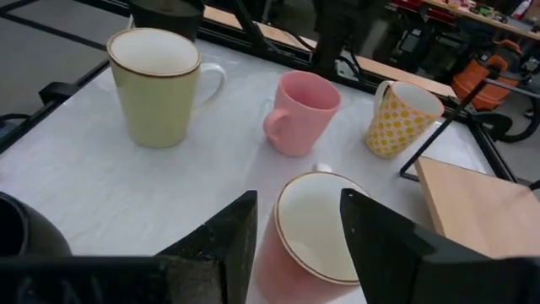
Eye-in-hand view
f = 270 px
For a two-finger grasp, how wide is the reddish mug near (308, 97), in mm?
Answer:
75 mm.
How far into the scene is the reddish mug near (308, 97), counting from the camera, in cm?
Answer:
39.4 cm.
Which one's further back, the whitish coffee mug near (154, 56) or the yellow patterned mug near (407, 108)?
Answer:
The yellow patterned mug.
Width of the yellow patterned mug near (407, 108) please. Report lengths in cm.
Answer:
11.9 cm.
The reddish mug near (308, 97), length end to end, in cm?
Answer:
11.9 cm.
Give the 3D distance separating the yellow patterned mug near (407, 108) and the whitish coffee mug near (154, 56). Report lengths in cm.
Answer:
33.2 cm.
